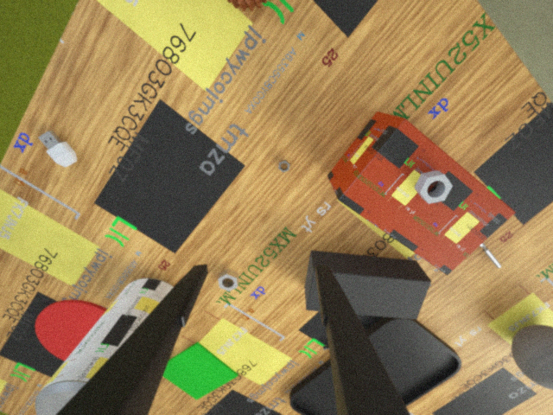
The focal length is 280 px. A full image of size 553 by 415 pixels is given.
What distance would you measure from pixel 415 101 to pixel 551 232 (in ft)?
0.69

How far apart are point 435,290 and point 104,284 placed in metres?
0.37

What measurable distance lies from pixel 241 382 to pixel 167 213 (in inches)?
9.86

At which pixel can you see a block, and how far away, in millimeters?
[371,284], 261 millimeters

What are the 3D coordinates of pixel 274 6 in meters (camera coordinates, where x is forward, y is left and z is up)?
(0.212, 0.000, 0.151)

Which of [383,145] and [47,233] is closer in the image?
[383,145]

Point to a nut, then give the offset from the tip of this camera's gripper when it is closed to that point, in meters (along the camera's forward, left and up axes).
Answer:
(283, 169), offset (0.145, -0.013, 0.058)

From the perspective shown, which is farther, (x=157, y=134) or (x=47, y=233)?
(x=47, y=233)

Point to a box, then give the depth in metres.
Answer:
(394, 200), 0.198 metres

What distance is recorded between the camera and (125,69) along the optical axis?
0.23 m

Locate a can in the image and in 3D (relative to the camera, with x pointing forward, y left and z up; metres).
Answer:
(101, 342), at (0.233, 0.136, -0.106)

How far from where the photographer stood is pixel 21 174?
0.898 ft

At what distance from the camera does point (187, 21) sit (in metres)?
0.22

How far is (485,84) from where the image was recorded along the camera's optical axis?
0.731 ft

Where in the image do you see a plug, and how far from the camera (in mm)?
(58,149), 255 mm

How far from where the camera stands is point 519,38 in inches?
25.29

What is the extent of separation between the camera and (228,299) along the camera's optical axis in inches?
12.65

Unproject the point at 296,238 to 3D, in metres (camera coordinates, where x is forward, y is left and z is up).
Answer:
(0.287, -0.023, -0.032)

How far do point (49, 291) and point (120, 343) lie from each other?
15.1cm

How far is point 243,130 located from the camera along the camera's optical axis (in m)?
0.25

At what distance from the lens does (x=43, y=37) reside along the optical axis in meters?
1.07
